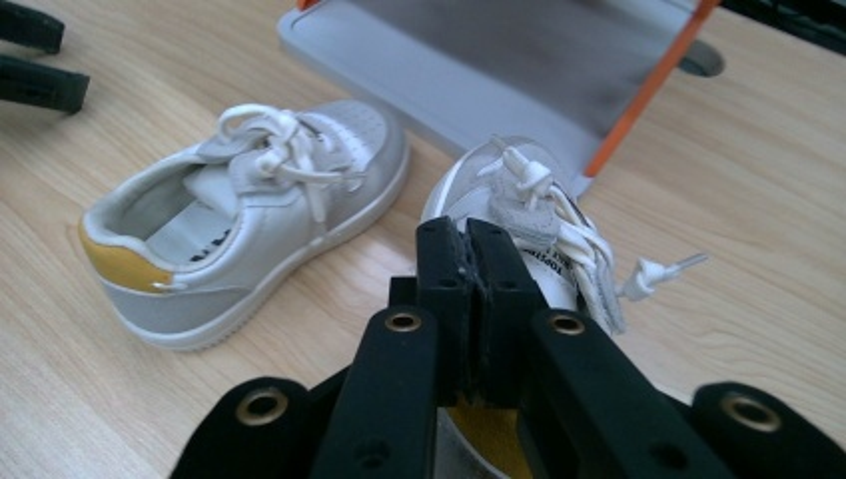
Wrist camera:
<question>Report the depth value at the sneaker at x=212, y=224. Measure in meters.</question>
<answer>0.195 meters.</answer>
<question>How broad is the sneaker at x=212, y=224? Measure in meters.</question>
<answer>0.067 meters.</answer>
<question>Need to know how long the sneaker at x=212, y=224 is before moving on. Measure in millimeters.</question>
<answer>149 millimeters.</answer>
